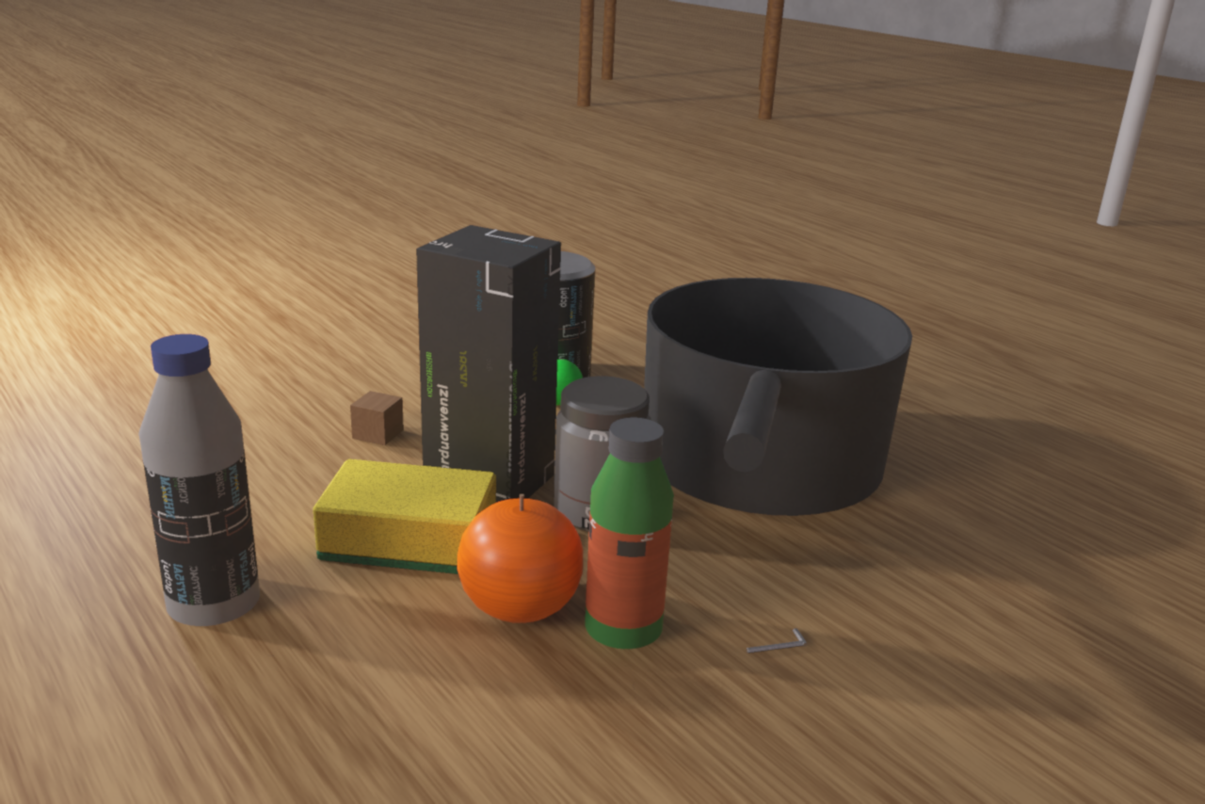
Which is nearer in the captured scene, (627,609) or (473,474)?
(627,609)

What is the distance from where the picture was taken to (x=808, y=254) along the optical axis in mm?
1367

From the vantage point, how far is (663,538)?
610mm

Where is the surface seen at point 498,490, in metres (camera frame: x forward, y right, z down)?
(0.758, -0.074, 0.062)

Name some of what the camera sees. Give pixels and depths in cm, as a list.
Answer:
- bottle (198, 488): 59.7 cm
- block (377, 417): 84.1 cm

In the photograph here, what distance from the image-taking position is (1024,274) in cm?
133.3

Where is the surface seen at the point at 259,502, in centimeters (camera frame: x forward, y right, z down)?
(76.4, -24.5, 7.1)

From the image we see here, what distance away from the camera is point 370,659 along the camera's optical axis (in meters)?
0.614

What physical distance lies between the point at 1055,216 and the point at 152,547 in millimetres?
1374

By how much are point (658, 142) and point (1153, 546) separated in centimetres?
135.2

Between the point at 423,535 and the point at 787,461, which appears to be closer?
the point at 423,535

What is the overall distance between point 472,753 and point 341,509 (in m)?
0.200

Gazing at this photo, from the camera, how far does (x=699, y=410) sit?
2.514 feet

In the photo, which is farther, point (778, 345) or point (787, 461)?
point (778, 345)

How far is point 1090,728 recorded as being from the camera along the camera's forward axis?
0.590m

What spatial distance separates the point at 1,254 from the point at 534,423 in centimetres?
80.8

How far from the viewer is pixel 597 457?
2.347 feet

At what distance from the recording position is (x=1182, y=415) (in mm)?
971
